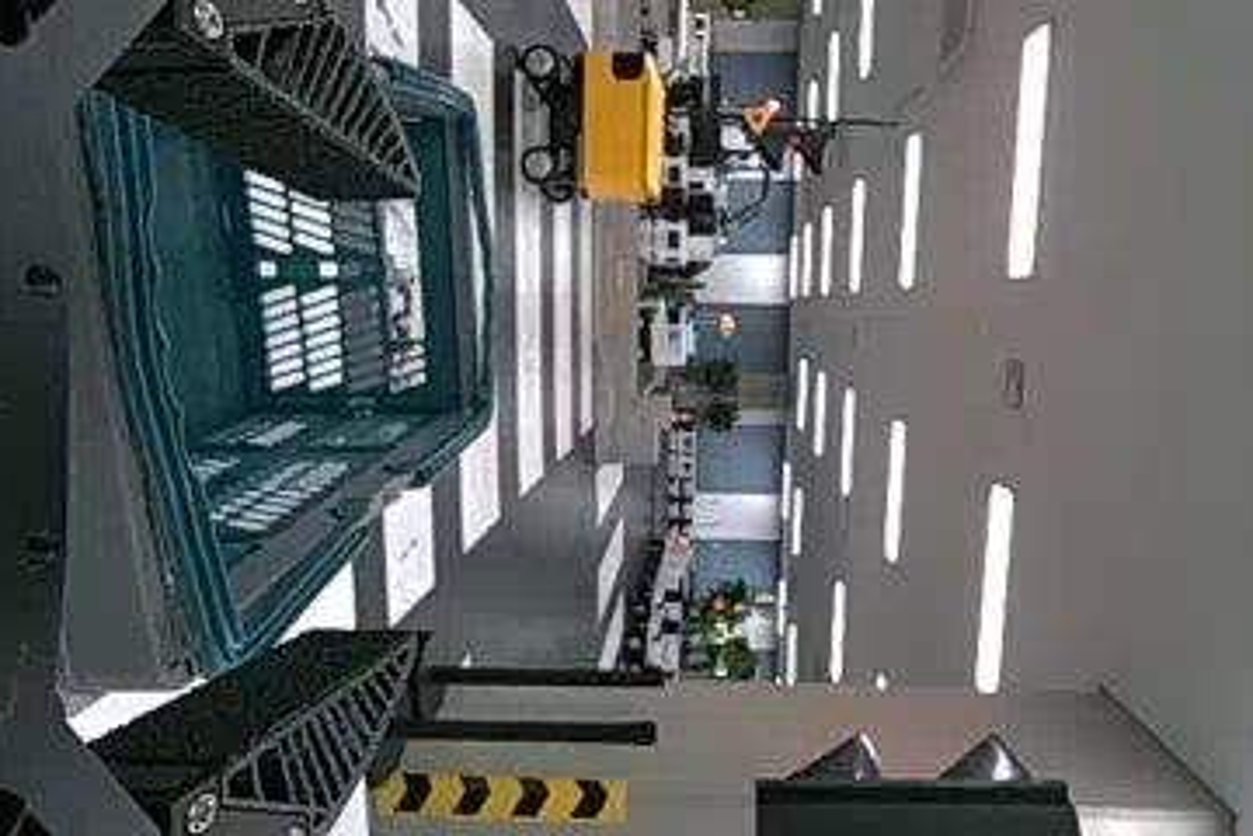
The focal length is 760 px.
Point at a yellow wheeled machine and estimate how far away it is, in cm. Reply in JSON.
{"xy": [600, 88], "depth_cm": 389.3}
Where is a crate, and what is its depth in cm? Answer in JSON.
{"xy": [297, 308], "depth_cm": 46.8}
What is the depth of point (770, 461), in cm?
1315.5
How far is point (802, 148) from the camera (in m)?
6.20
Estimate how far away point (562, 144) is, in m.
4.00
